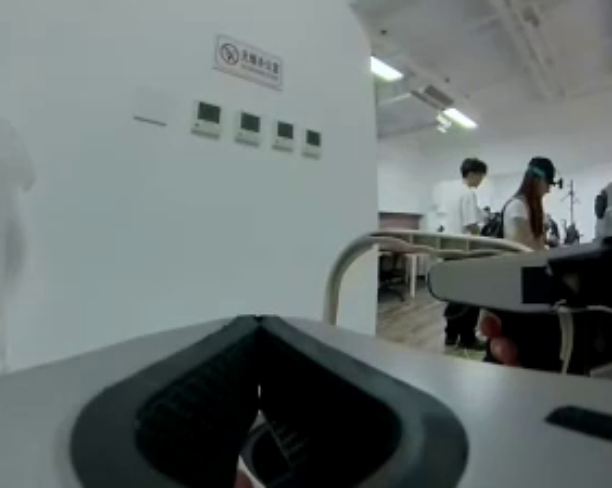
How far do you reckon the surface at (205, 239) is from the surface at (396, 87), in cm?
444.0 centimeters
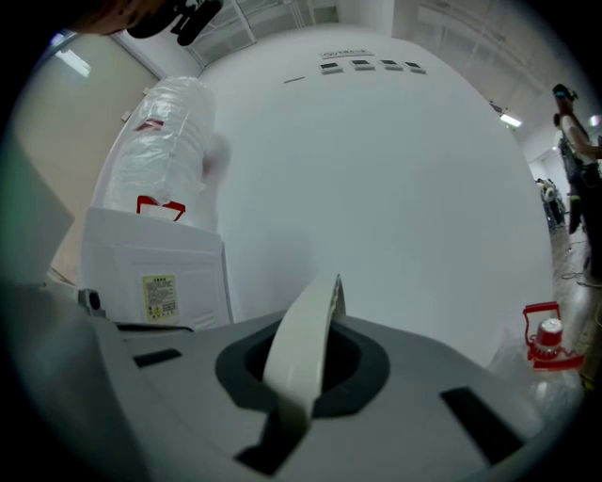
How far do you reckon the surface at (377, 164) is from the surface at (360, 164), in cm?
3.9 centimeters
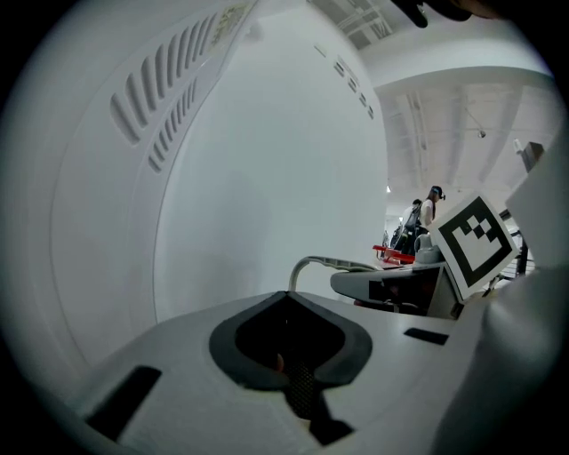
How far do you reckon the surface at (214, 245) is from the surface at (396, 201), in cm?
720.6 centimeters
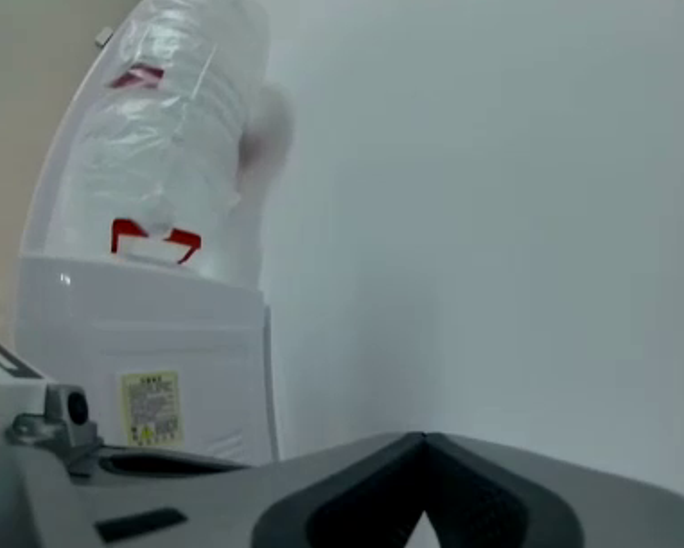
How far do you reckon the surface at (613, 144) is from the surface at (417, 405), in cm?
38.3 centimeters
